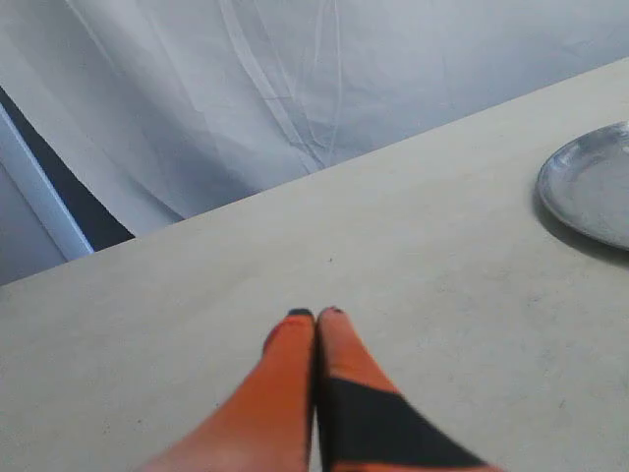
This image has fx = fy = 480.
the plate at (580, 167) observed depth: 0.489 metres
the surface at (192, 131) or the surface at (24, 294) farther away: The surface at (192, 131)
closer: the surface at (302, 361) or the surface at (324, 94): The surface at (302, 361)
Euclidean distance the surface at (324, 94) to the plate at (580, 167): 0.411 metres
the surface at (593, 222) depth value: 0.413 metres
